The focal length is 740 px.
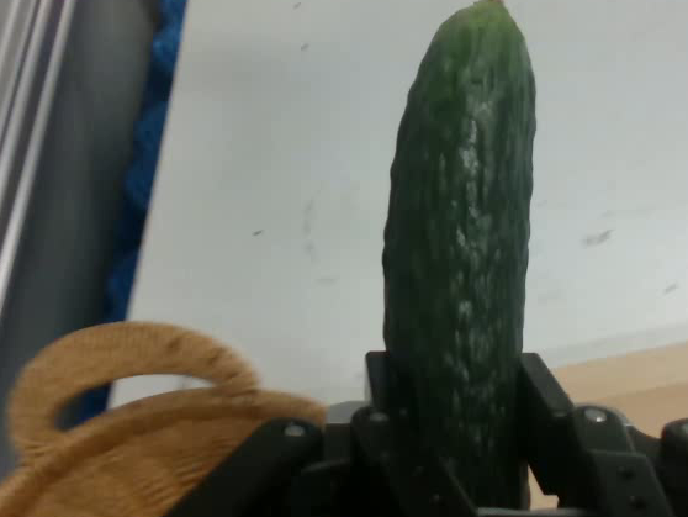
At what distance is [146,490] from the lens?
14.75 inches

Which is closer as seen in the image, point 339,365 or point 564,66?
point 339,365

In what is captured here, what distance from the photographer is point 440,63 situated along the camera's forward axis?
163 millimetres

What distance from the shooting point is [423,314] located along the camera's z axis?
0.158 metres

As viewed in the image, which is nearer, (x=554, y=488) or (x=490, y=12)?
(x=554, y=488)

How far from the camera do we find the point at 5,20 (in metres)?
0.506

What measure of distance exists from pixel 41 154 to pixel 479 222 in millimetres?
453

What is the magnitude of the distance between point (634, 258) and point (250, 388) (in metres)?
0.234

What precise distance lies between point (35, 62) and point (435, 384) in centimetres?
45.4

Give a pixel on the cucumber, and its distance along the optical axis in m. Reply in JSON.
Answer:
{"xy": [460, 247], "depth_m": 0.156}

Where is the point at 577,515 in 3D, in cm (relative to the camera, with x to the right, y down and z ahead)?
(3.5, 3.8, 11.3)

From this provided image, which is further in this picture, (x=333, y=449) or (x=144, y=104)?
(x=144, y=104)

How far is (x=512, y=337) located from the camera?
0.161 meters

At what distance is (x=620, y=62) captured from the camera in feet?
1.519

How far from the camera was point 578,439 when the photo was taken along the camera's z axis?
0.414 ft

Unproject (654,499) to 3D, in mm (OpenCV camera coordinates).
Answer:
(42, 33, 104)

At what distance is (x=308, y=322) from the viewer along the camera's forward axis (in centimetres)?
42.9

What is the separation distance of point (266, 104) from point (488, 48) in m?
0.337
